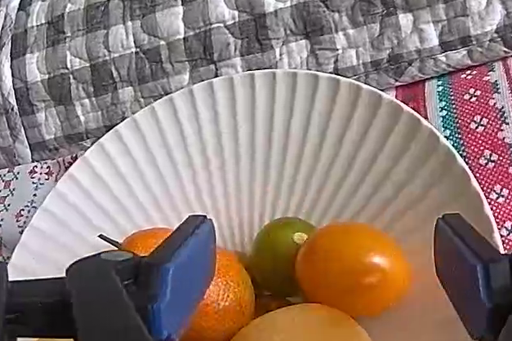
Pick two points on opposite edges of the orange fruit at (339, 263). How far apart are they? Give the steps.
Real size ≈ 3.6 cm
Opposite edges: (300, 249), (408, 287)
Size in pixels = √((408 − 300)² + (287 − 249)²) = 114 px
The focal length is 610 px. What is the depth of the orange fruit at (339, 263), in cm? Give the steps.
Depth = focal length × real size ÷ size in pixels = 610 × 3.6 ÷ 114 = 19.3 cm
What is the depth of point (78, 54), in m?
0.312
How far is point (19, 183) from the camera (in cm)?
31.3
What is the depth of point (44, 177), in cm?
31.3
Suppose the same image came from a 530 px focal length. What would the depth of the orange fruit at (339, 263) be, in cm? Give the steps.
Depth = focal length × real size ÷ size in pixels = 530 × 3.6 ÷ 114 = 16.7 cm
